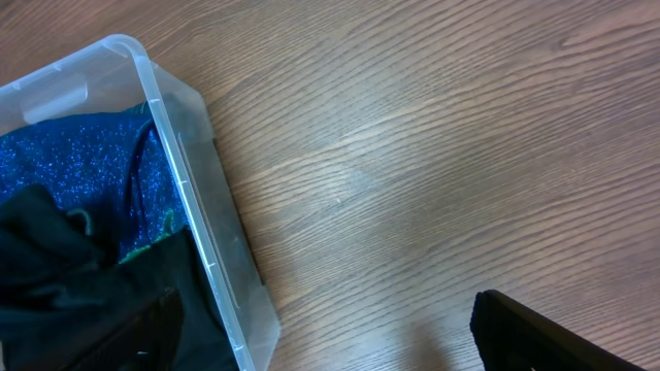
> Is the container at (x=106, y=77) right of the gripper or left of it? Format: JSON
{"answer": "left"}
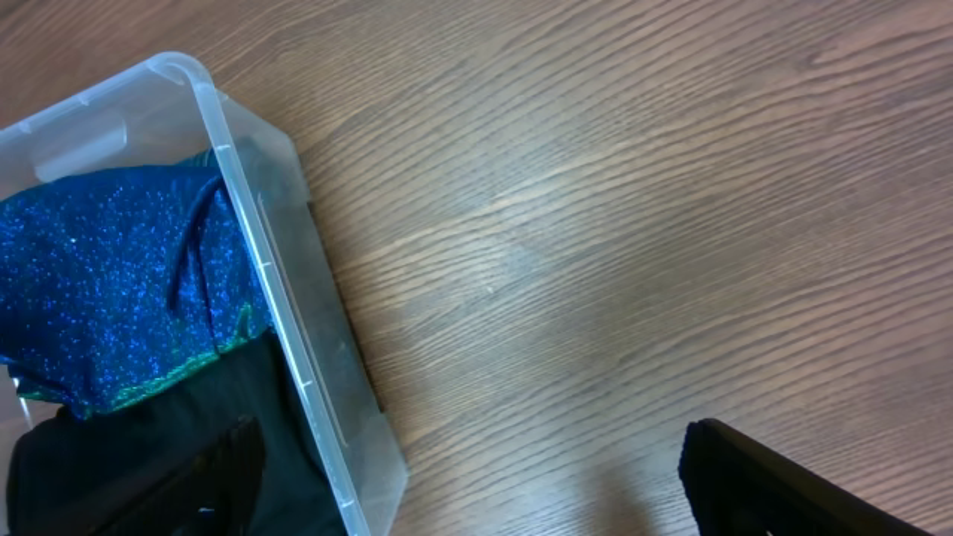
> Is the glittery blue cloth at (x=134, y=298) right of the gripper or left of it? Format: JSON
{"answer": "left"}
